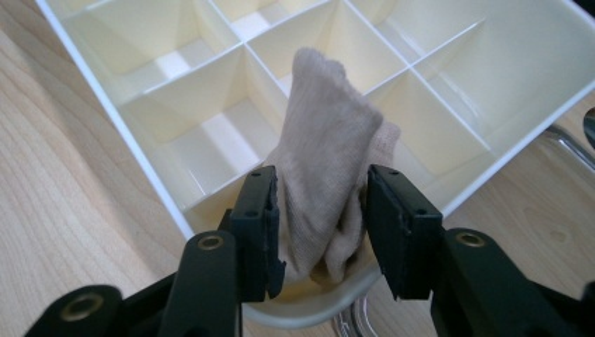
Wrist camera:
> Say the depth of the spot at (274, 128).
About 0.188 m.
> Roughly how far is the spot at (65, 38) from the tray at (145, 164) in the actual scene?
0.060 m or so.
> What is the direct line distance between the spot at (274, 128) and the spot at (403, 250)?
Best guess: 0.131 m.
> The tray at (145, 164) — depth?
Looks like 0.099 m.
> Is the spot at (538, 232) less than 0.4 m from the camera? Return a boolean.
True
